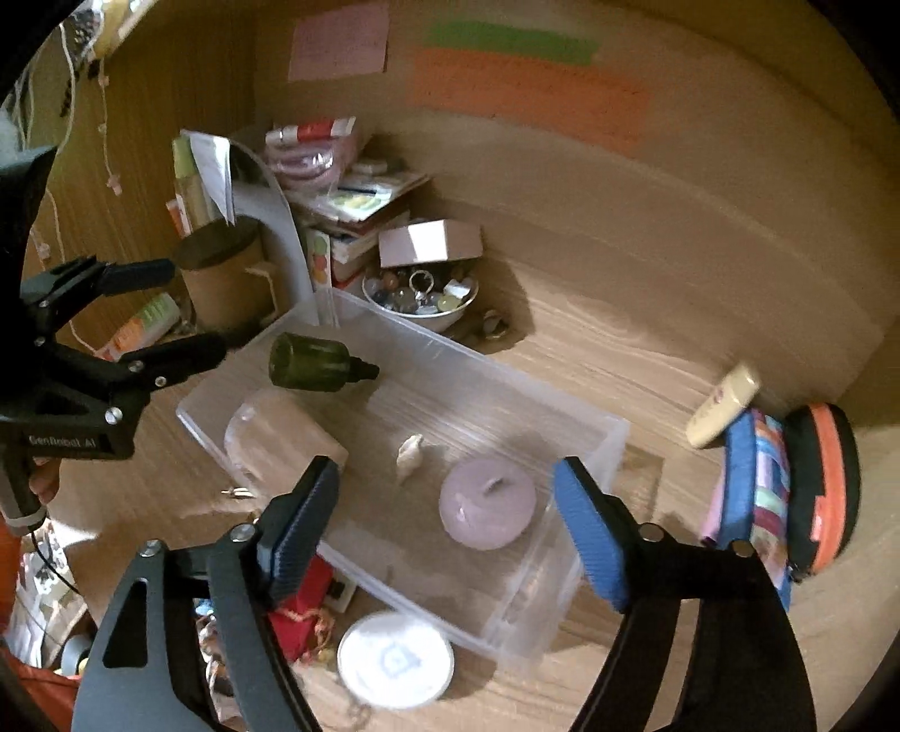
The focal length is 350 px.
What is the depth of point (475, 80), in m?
0.21
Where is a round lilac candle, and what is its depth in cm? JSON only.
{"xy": [487, 510], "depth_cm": 19.6}
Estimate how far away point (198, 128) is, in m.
0.27
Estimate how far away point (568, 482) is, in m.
0.10
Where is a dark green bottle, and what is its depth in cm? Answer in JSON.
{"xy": [315, 364], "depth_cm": 24.0}
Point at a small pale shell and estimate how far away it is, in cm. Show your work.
Pixel: (411, 451)
Edge pixels: (406, 480), (414, 434)
Size in pixels = √((414 - 406)² + (480 - 434)²) = 47 px
True size ≈ 3.5 cm
Depth = focal length × true size / size in pixels = 350 × 3.5 / 47 = 26.1 cm
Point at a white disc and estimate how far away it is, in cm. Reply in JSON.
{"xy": [394, 659], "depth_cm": 14.1}
